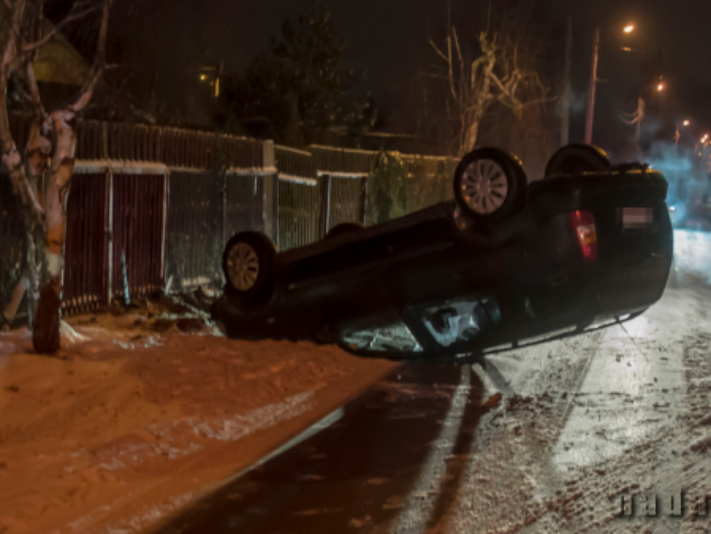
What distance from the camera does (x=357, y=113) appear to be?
28783mm

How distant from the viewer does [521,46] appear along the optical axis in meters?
26.4

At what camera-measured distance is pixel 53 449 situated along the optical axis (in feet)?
16.5

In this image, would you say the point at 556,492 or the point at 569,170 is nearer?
the point at 556,492

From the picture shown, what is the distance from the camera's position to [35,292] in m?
6.91

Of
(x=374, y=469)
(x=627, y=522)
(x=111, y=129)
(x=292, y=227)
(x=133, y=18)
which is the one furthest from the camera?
(x=133, y=18)

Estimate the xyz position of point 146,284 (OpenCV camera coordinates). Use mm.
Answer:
(-2555, 213, 10024)

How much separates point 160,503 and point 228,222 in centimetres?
765

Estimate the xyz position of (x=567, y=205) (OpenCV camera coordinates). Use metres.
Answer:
(1.70, -0.50, 6.39)

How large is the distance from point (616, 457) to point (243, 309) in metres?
4.09

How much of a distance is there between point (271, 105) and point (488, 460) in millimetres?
20195

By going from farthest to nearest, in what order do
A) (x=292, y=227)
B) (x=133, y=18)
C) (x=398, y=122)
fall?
(x=398, y=122), (x=133, y=18), (x=292, y=227)

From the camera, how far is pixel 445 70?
26.5m

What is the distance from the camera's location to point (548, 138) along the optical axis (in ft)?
115

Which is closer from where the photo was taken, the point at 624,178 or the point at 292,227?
the point at 624,178

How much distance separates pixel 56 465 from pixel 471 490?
2398 millimetres

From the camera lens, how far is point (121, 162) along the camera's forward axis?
934 centimetres

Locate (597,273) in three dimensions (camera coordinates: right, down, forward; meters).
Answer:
(1.95, 0.05, 6.41)

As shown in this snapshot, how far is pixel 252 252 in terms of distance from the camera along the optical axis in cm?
792

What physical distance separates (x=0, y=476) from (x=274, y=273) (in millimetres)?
3664

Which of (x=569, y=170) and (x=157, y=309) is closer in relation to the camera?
(x=569, y=170)

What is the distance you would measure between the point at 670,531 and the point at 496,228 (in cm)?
307

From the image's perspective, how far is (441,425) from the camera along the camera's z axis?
5867 millimetres
